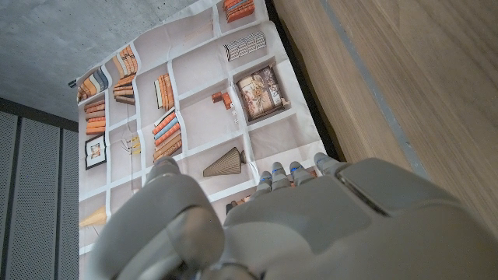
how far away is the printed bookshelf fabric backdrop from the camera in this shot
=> 56.8 cm
